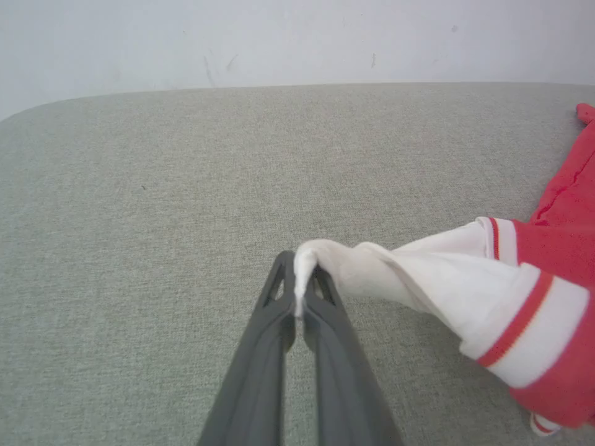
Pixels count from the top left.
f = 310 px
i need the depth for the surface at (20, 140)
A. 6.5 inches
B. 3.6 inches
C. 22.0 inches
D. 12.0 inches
D
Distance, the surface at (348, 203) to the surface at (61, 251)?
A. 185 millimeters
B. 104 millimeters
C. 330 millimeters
A
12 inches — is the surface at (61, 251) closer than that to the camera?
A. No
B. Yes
B
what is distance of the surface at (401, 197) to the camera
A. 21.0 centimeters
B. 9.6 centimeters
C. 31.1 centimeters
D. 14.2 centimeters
A
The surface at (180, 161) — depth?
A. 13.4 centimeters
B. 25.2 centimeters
B
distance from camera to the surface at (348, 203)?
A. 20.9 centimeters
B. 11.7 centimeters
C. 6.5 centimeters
A
